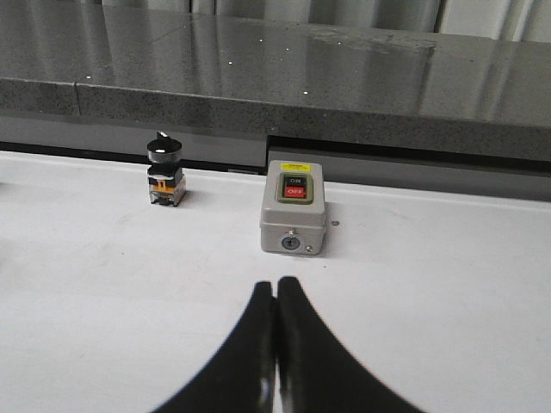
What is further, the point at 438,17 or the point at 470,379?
the point at 438,17

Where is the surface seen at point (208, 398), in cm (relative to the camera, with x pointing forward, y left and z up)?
(6.3, 0.9, -3.0)

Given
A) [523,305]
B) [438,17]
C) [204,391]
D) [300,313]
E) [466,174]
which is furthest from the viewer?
[438,17]

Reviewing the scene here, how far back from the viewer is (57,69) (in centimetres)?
52.8

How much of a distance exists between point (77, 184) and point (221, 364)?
18.05 inches

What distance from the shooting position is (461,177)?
0.51 meters

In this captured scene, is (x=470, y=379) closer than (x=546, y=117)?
Yes

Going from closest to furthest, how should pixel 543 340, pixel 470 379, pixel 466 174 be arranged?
pixel 470 379, pixel 543 340, pixel 466 174

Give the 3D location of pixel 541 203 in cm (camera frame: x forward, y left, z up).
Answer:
(50.7, -31.8, -0.8)

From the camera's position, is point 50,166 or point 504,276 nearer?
point 504,276

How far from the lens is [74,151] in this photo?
542 mm

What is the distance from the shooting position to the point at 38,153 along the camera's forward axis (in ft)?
1.79

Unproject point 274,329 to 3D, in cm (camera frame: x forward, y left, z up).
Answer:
(8.6, 0.0, -2.7)

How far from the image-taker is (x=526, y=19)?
96.1 centimetres

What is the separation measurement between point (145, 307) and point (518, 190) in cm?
43.8

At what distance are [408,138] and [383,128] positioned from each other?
3.0cm

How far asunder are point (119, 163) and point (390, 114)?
1.078 ft

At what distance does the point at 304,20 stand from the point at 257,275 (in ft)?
2.72

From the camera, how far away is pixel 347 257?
394 mm

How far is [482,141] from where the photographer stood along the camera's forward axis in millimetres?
464

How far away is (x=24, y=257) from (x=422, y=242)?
36.6 cm

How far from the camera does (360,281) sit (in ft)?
1.21

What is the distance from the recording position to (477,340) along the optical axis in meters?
0.32
